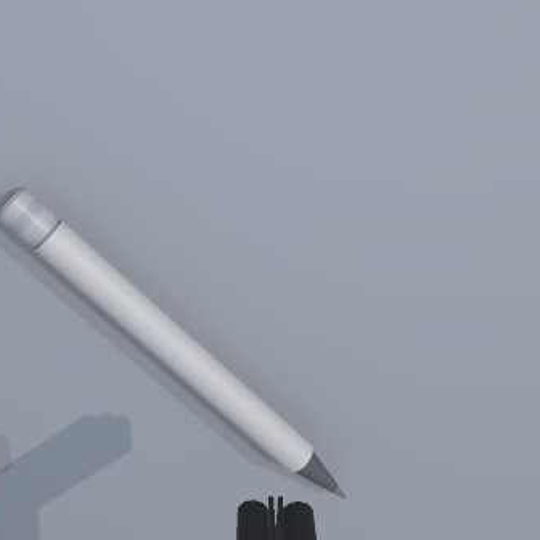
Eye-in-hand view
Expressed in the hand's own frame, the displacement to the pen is 0.027 metres left, 0.005 metres up and 0.057 metres forward.
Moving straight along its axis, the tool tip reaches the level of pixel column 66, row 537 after 0.069 metres.
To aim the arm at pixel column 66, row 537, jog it 0.060 metres left and 0.077 metres down.
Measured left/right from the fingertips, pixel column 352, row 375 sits 0.025 metres right.
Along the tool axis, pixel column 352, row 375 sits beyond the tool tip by 0.067 metres.
